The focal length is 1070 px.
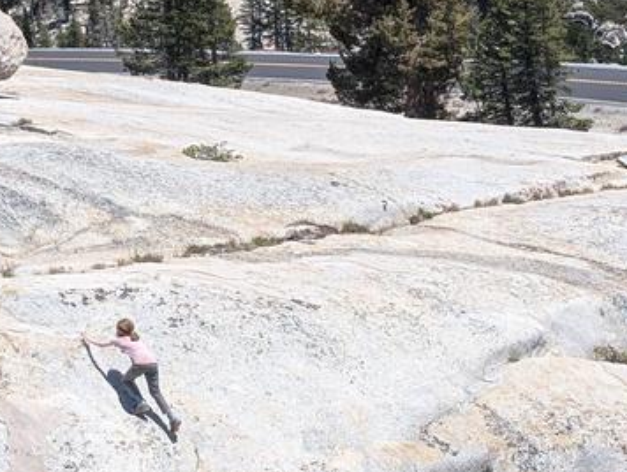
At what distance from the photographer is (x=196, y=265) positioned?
54.4ft

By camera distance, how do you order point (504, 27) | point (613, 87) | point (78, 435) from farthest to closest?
point (613, 87) > point (504, 27) > point (78, 435)

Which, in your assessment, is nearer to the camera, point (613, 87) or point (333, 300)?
point (333, 300)

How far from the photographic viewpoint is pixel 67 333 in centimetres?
1359

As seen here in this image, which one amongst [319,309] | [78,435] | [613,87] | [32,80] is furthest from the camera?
[613,87]

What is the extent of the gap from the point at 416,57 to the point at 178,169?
28.9 m

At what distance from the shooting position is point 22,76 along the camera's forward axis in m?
34.6

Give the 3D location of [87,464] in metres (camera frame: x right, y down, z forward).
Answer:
(-2.54, 2.55, 12.20)

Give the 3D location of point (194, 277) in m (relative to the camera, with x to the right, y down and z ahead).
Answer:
(-1.72, 0.59, 15.56)

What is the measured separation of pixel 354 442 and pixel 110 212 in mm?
7170

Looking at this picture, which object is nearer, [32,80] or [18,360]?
[18,360]

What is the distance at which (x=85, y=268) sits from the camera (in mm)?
16286

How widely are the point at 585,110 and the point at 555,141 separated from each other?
3550 centimetres

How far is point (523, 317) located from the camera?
16270 millimetres

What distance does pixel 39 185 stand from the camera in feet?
61.1

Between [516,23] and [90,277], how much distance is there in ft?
144

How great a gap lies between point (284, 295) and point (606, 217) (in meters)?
8.16

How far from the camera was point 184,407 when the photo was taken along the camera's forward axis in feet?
42.8

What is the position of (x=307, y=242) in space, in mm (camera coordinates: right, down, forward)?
(-109, 104, 18865)

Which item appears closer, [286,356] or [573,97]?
[286,356]

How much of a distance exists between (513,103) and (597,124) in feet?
18.9

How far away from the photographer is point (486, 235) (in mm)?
19786

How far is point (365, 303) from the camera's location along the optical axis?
1554cm
